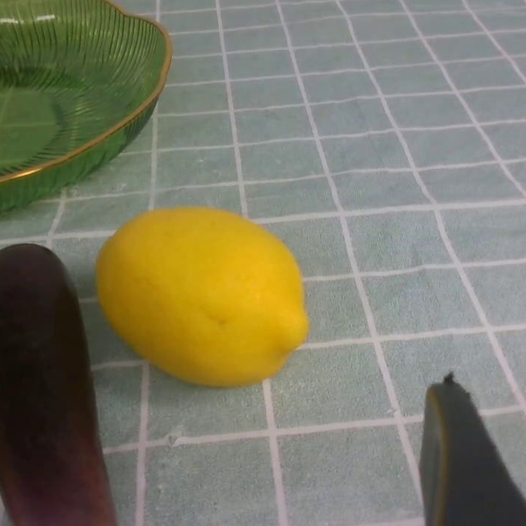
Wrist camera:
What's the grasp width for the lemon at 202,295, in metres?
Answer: 0.079 m
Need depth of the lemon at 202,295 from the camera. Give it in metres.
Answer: 0.232 m
